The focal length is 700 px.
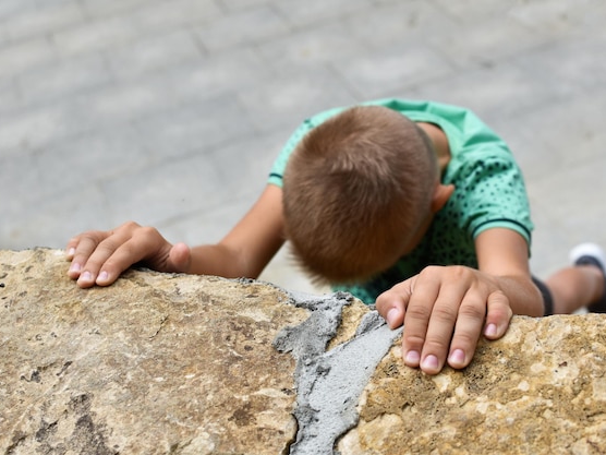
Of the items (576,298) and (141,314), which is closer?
(141,314)

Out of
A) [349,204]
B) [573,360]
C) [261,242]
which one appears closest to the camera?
[573,360]

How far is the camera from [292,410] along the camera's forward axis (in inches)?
31.3

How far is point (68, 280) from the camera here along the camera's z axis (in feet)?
3.35

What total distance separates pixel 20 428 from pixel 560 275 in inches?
75.8

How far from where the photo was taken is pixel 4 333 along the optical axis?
0.94 metres

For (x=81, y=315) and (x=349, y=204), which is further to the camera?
(x=349, y=204)

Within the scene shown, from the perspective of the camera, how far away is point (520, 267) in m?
1.36

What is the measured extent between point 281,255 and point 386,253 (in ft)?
4.80

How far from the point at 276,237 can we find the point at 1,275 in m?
0.76

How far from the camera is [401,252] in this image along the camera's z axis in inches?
57.2

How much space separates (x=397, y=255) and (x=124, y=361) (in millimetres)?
716

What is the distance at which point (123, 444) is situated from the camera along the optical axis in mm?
777

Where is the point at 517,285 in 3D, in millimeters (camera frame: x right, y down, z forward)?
(340, 92, 1109)

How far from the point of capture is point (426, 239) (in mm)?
1675

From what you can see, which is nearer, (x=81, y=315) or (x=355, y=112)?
(x=81, y=315)

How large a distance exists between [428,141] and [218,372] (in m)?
0.87

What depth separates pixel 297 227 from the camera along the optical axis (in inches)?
54.9

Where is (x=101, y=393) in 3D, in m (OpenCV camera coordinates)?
(-0.24, 0.20, 0.83)

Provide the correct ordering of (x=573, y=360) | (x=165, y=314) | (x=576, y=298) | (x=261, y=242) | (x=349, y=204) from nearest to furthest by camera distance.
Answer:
(x=573, y=360) < (x=165, y=314) < (x=349, y=204) < (x=261, y=242) < (x=576, y=298)

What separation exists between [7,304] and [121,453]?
340 millimetres

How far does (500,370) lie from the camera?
0.77m

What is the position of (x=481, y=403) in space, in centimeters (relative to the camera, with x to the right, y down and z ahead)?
(19, 19, 74)
